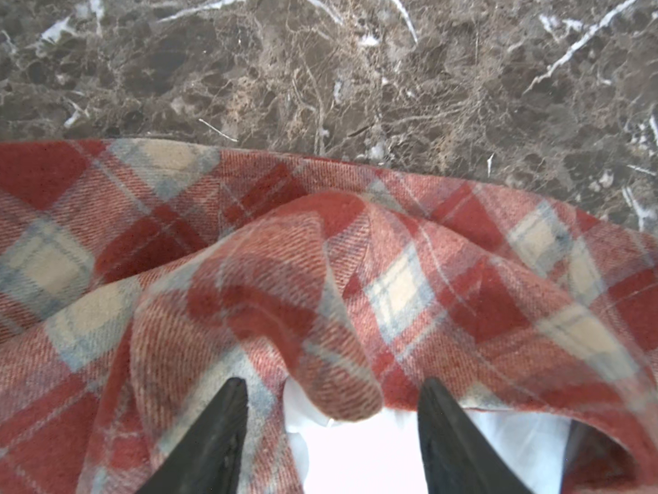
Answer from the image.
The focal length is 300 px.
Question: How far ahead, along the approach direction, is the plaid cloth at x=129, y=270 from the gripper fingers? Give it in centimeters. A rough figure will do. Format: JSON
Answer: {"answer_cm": 8}

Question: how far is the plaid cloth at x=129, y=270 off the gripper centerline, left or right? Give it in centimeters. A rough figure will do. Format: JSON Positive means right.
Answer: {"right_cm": -11}

